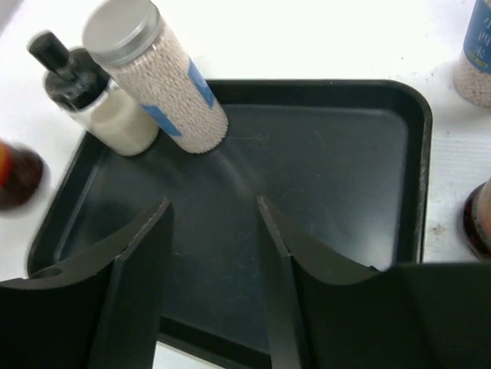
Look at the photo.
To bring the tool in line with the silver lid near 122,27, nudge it left.
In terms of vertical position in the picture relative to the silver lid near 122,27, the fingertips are further down.
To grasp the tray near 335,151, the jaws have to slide right.
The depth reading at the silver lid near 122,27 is 0.23 meters.
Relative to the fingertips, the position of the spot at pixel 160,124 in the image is higher.
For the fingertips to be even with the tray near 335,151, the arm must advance 0.12 meters.
